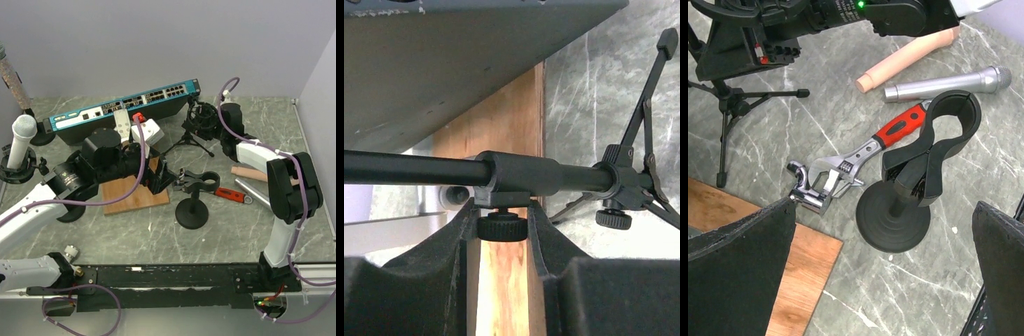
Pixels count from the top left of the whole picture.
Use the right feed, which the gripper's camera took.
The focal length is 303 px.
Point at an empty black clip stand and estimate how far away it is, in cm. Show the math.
Location: (929, 154)
Edges: (885, 152), (941, 179)
Size in pixels = sqrt((941 - 885)^2 + (179 - 152)^2) = 62 px
True size: about 4.7 cm
Depth = focal length * true size / size in pixels = 303 * 4.7 / 62 = 23.0 cm
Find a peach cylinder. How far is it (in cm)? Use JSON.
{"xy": [908, 59], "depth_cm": 54.0}
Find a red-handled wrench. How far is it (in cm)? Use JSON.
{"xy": [866, 150], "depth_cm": 47.4}
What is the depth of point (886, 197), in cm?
44.3
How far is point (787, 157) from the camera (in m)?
0.46
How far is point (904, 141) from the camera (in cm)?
50.1
